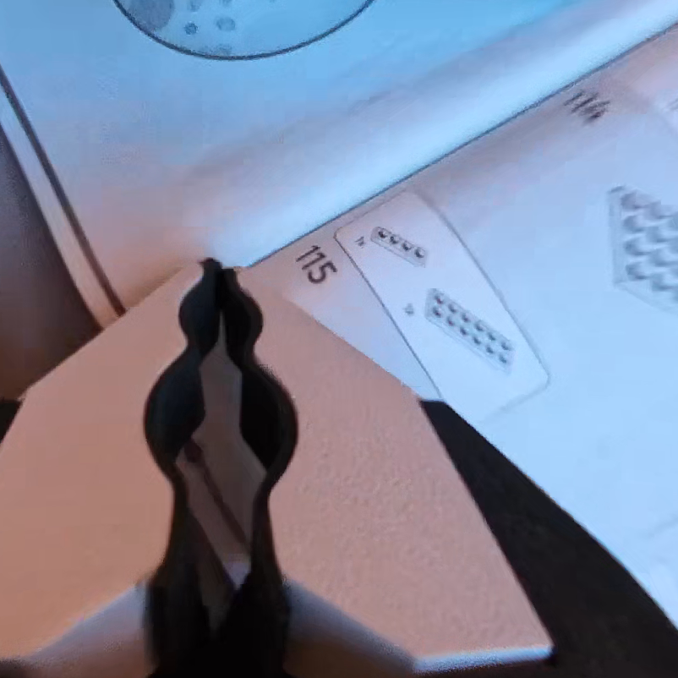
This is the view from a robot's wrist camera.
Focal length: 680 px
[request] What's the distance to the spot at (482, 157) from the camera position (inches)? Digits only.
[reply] 6
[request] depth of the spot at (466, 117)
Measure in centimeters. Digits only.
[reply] 17
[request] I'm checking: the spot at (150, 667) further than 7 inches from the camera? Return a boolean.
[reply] false
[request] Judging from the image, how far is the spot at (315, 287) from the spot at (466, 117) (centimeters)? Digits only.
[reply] 5
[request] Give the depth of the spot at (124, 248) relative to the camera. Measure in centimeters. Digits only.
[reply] 16
